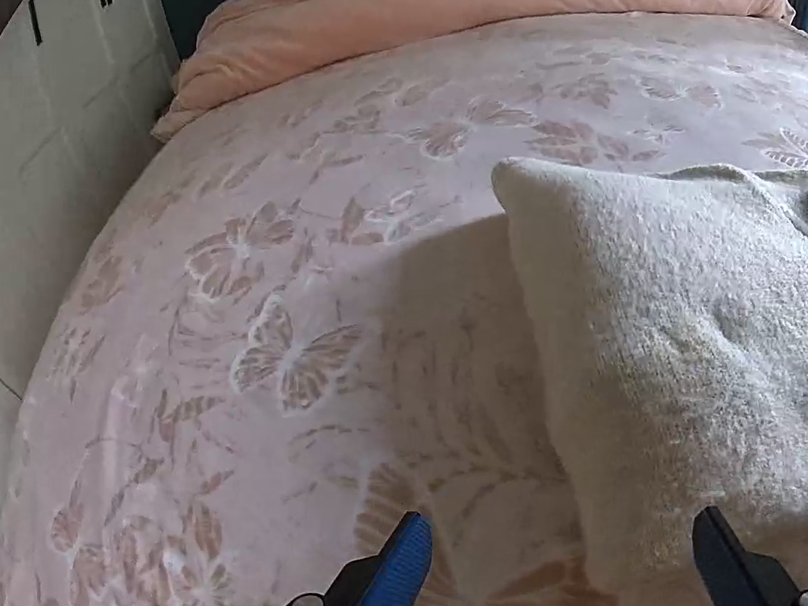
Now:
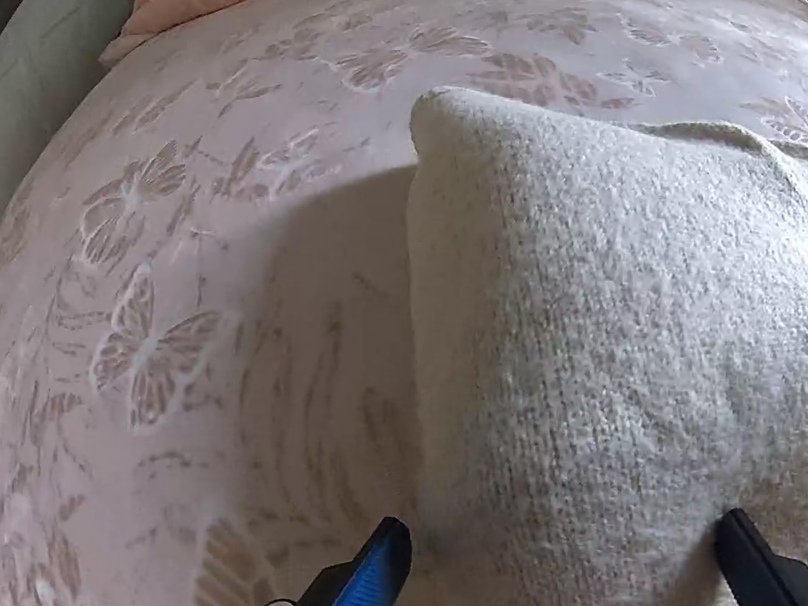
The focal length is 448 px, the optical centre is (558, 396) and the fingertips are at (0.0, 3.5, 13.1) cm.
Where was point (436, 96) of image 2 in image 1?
[508, 166]
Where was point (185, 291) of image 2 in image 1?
[323, 312]
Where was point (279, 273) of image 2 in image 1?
[409, 294]
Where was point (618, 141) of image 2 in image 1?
[639, 185]
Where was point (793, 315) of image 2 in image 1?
[765, 281]
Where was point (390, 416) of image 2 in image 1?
[518, 379]
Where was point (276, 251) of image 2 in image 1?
[402, 279]
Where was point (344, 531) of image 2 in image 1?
[491, 459]
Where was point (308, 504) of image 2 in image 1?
[461, 444]
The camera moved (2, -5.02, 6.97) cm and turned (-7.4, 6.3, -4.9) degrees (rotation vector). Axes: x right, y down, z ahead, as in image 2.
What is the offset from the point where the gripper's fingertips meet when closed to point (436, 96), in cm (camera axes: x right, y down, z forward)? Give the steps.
Same point in image 1: (508, 166)
Lens distortion: too large to triangulate
Depth by eye ≈ 15.6 cm
Right of the camera ≈ -5.2 cm
Down from the camera ≈ -12.9 cm
From the fingertips = (right, down, depth) - fingertips = (-5.2, -12.9, 15.6) - (0.0, 3.5, 13.1) = (-5.2, -16.4, 2.5) cm
Between the fingers? no
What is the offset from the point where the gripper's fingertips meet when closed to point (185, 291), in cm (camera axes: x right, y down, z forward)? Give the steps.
Same point in image 1: (323, 312)
Lens distortion: too large to triangulate
Depth by eye ≈ 17.5 cm
Right of the camera ≈ -20.3 cm
Down from the camera ≈ -5.7 cm
From the fingertips = (right, down, depth) - fingertips = (-20.3, -5.7, 17.5) - (0.0, 3.5, 13.1) = (-20.3, -9.2, 4.4) cm
Between the fingers? no
